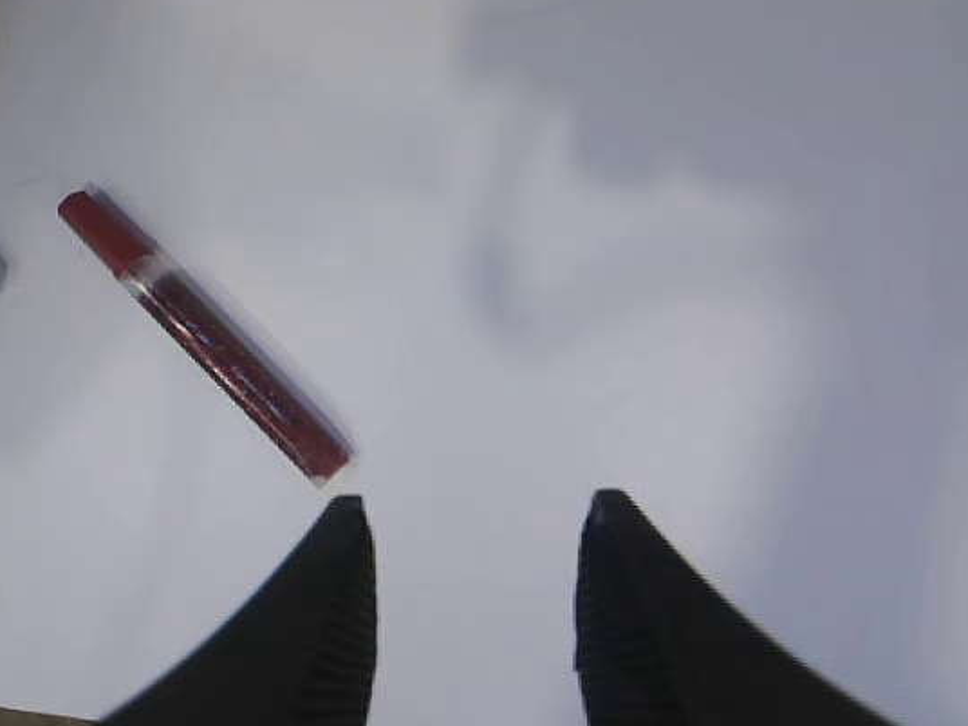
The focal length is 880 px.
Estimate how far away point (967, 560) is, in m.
0.253
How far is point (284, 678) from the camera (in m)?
0.076
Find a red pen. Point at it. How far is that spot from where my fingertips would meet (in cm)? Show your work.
Where the fingertips would meet: pixel (470, 518), depth: about 12.1 cm
Red pen: pixel (143, 268), depth: about 30.0 cm
Ahead = object depth - fingertip depth = 30.0 - 12.1 = 17.9 cm
Right of the fingertips: about -11.2 cm
Down from the fingertips: about -4.7 cm
Straight-line distance = sqrt(ahead^2 + right^2 + down^2) = sqrt(17.9^2 + (-11.2)^2 + (-4.7)^2) = 21.6 cm
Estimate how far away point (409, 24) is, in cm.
26.9
